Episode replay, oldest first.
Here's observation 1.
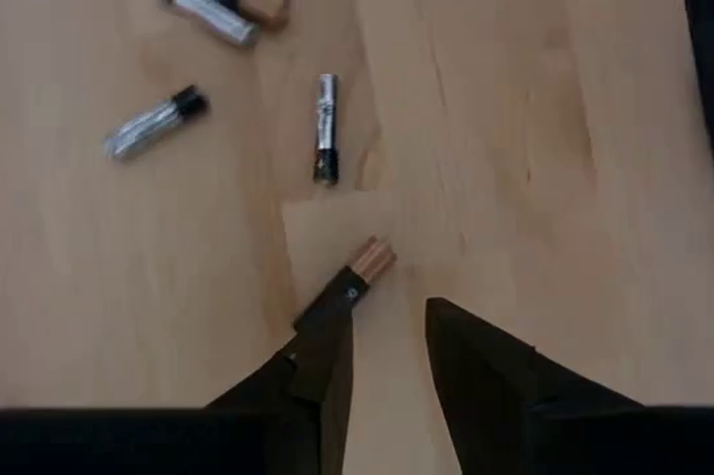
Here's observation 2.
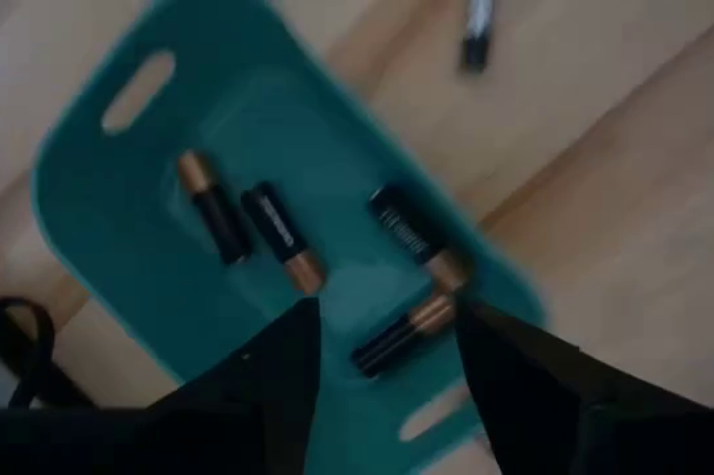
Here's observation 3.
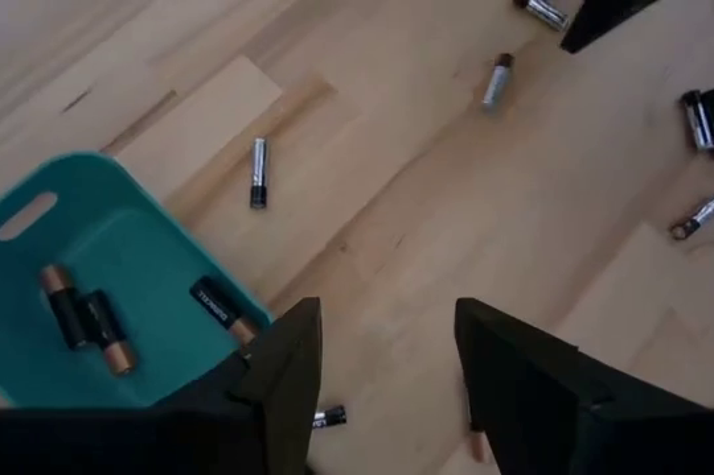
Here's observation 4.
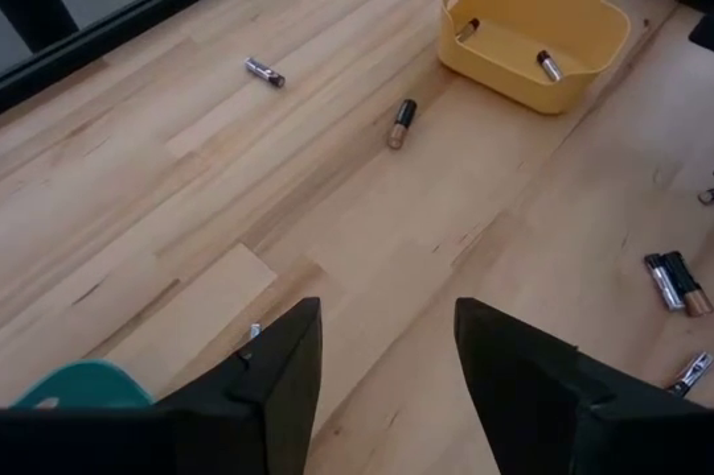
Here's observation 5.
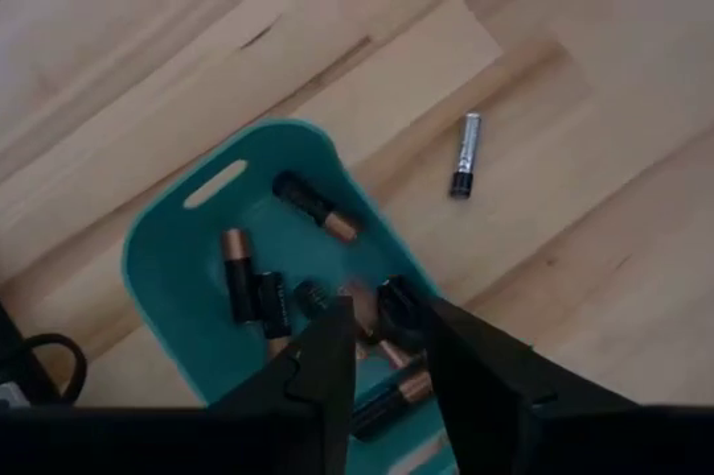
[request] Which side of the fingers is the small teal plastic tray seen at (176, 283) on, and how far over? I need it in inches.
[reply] My estimate is 3.6 inches left.
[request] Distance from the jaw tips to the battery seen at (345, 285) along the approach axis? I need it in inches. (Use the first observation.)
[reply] Approximately 2.3 inches.
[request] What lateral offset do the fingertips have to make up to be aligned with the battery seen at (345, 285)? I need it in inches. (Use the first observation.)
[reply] Roughly 0.5 inches left.
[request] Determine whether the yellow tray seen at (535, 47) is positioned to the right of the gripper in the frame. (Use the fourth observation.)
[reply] Yes.
